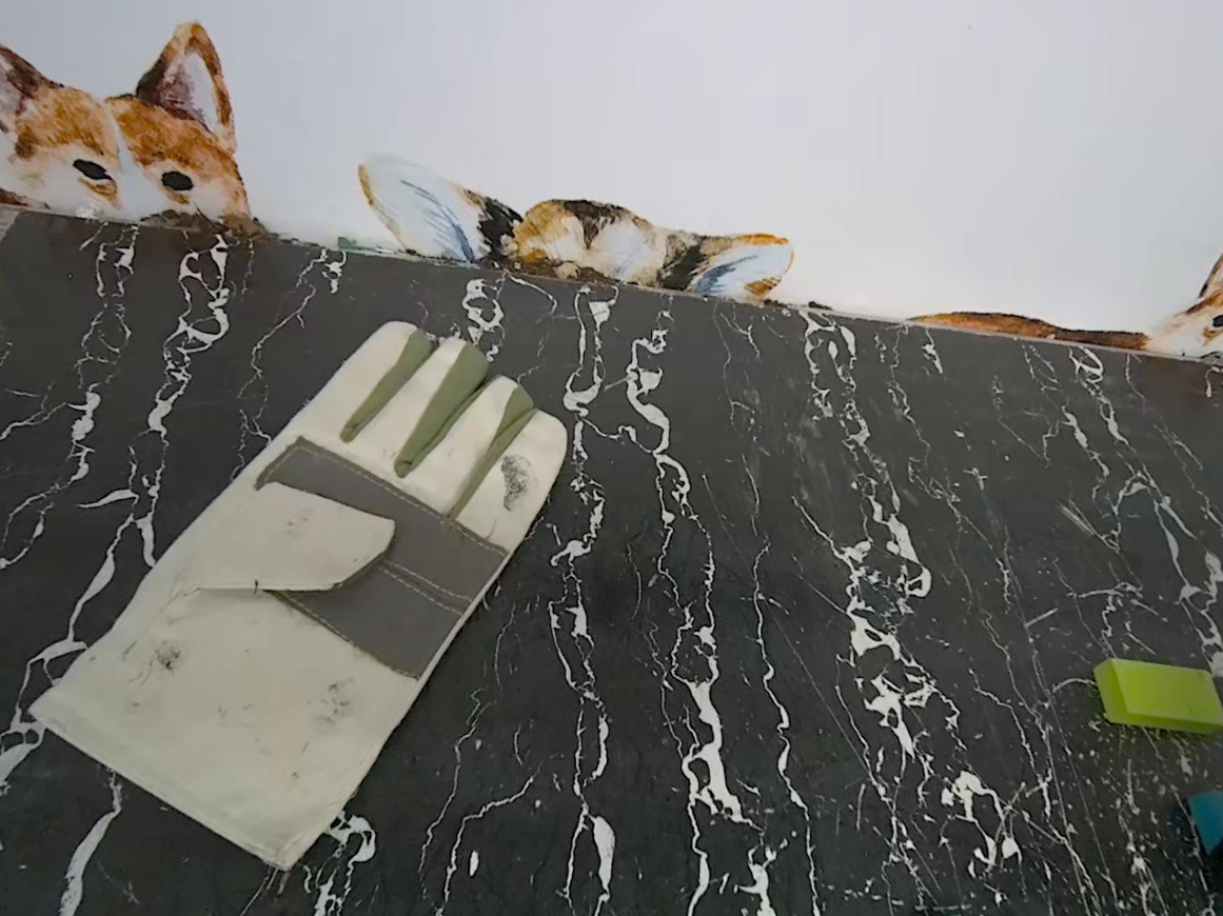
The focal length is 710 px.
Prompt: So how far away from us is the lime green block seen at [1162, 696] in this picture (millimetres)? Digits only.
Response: 376

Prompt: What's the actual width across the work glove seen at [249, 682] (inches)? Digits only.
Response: 5.2

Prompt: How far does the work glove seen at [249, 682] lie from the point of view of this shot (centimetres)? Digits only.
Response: 30.1

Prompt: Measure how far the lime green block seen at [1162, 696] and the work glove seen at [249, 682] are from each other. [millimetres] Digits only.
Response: 450

